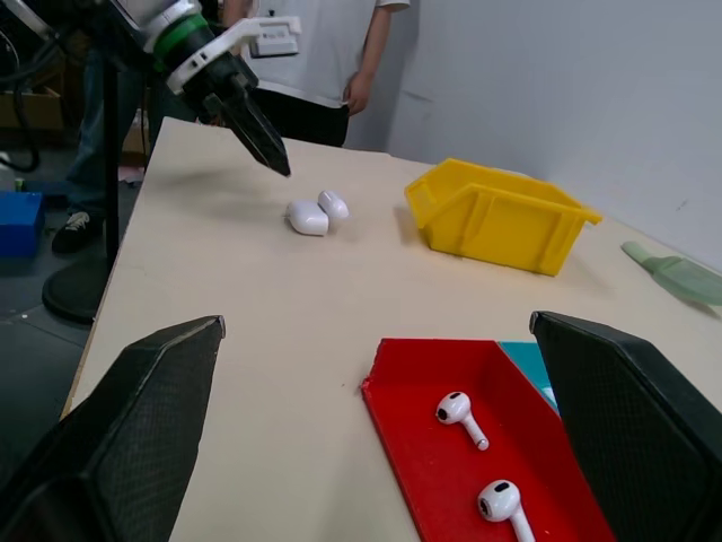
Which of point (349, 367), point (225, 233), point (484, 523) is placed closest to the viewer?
point (484, 523)

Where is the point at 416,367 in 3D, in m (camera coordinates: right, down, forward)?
(0.034, 0.054, 0.246)

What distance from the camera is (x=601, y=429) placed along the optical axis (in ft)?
0.248

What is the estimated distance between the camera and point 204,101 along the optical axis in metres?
0.368

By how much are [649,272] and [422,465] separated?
1.894ft

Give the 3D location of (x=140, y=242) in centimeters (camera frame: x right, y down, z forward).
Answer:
(-16.9, -2.2, 34.7)

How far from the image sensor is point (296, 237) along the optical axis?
0.425m

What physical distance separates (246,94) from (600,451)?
0.369 m

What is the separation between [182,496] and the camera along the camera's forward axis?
0.250ft

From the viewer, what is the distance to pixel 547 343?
0.098m

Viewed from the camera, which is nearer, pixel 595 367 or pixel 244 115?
pixel 595 367

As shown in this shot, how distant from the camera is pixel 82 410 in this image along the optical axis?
0.061 m

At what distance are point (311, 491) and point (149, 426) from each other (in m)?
0.150

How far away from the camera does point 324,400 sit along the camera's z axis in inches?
9.72

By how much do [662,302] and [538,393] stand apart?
1.384 feet

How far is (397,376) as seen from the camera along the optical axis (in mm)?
245

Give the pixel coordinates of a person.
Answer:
(311, 58)

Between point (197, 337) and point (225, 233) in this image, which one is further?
point (225, 233)
